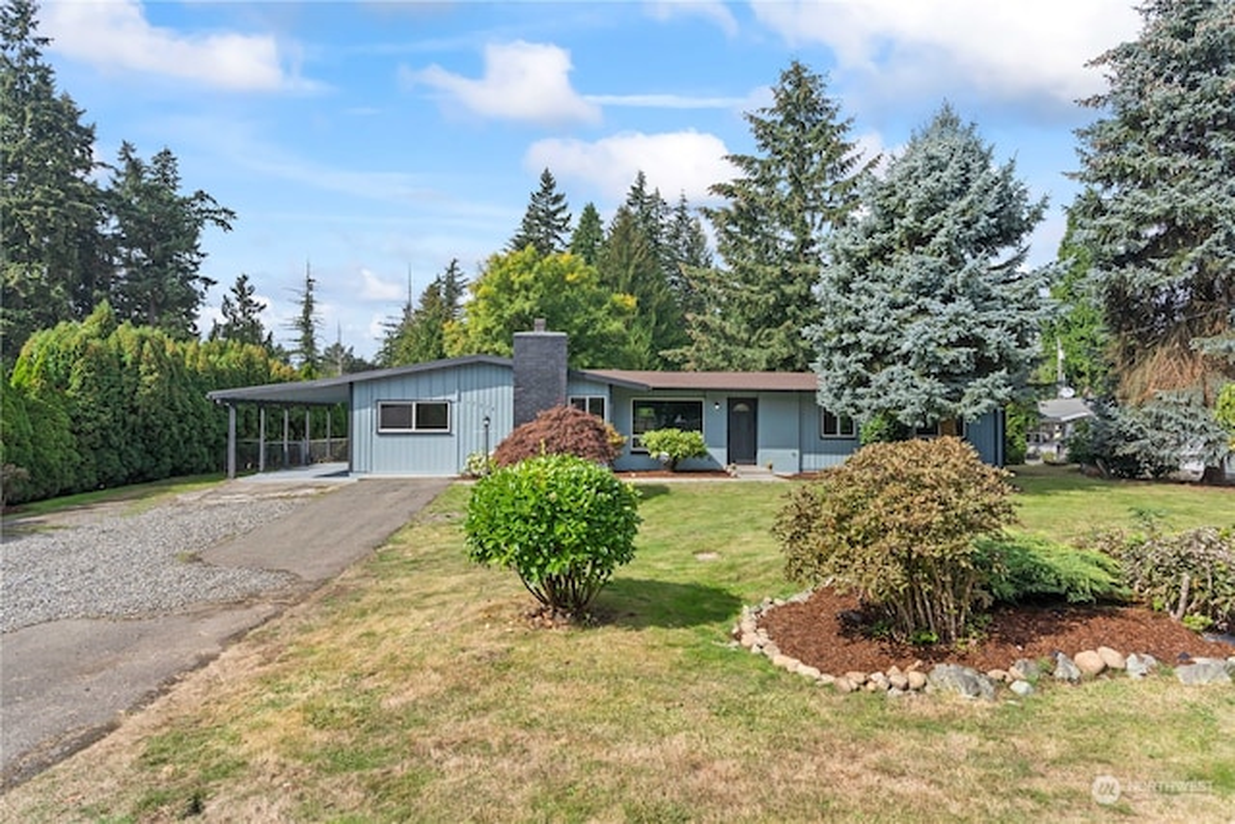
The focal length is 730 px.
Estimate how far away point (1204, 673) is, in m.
4.406
